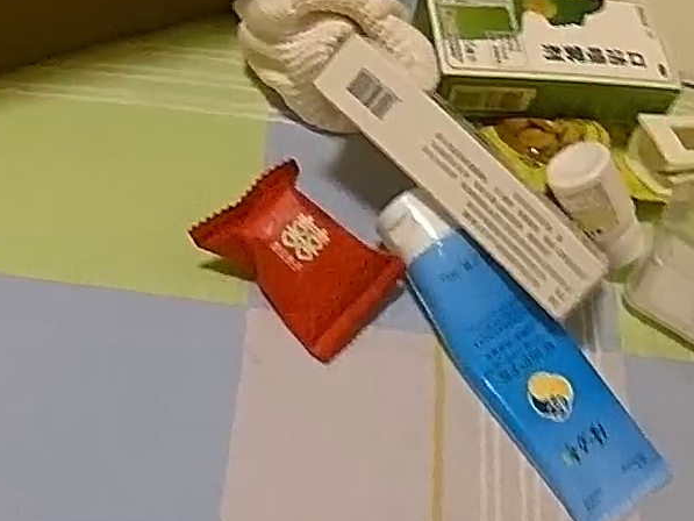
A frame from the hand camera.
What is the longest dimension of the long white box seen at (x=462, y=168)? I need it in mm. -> About 127 millimetres
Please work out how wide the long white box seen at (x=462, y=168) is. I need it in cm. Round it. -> About 3 centimetres
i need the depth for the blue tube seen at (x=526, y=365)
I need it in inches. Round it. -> About 12 inches
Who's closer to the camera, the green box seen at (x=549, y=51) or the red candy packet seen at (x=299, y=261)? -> The red candy packet
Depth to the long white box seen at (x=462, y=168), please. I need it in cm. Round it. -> About 30 centimetres
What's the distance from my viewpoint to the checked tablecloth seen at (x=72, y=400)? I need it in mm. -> About 292 millimetres
